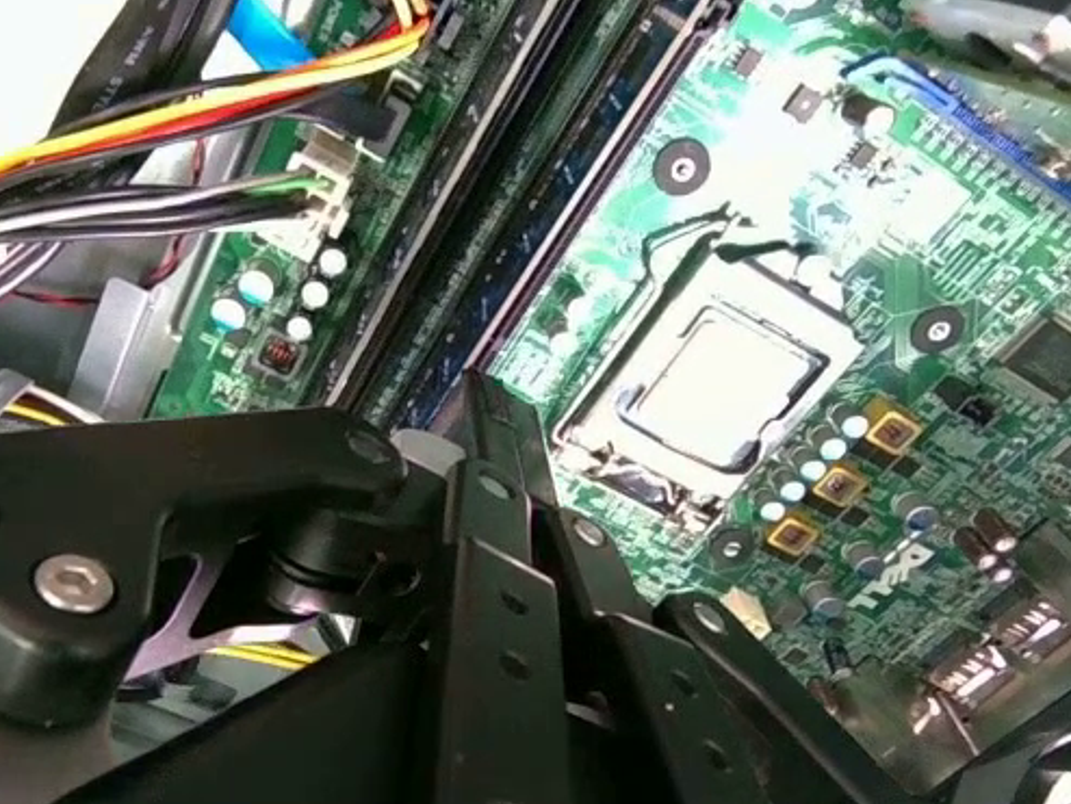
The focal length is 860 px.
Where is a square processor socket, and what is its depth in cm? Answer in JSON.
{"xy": [725, 358], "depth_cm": 20.2}
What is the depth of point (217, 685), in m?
0.292
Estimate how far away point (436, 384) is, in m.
0.205
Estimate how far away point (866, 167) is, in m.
0.181
